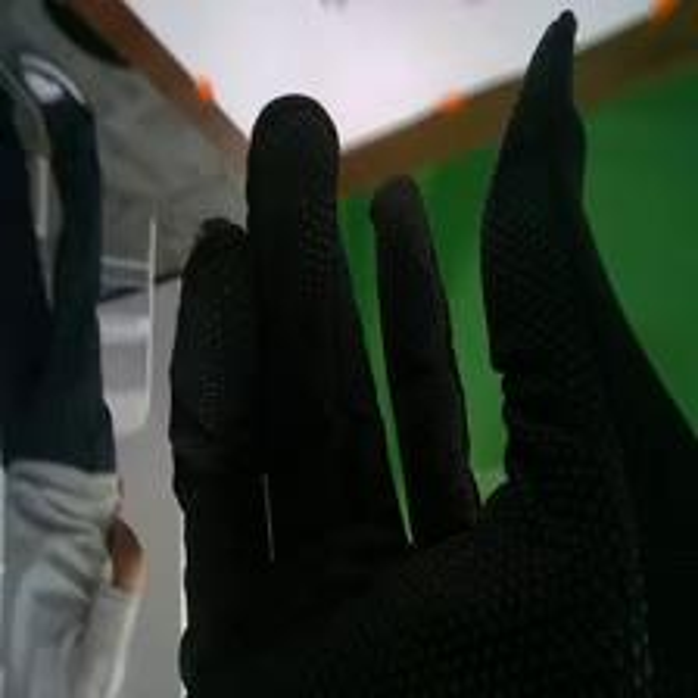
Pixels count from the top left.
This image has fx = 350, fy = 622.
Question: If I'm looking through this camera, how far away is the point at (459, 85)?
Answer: 26.8 cm

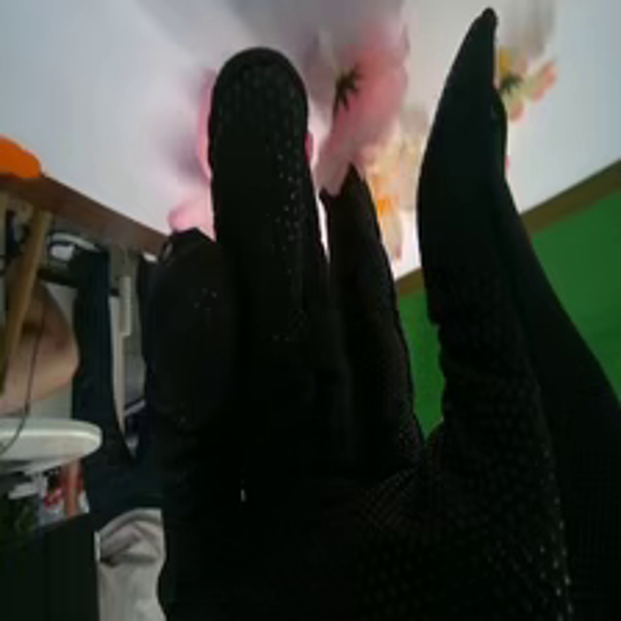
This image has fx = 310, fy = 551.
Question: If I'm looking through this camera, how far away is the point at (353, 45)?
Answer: 13.7 cm

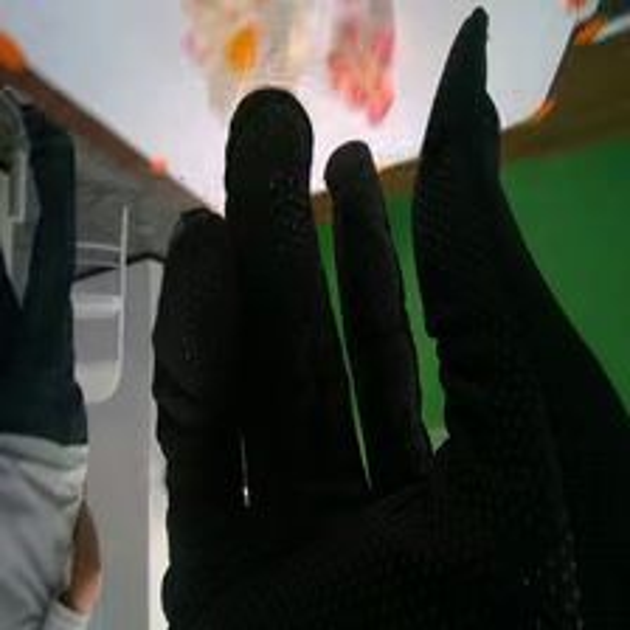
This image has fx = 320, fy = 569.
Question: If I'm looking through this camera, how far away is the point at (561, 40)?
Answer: 19.9 cm

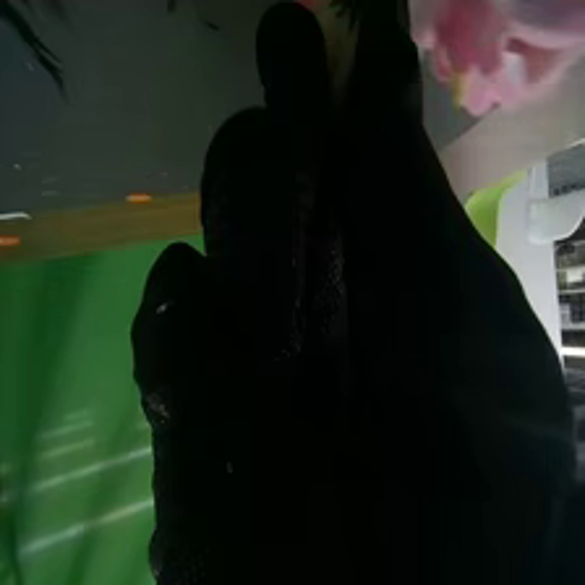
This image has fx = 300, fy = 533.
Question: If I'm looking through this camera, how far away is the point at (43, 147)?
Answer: 17.1 cm

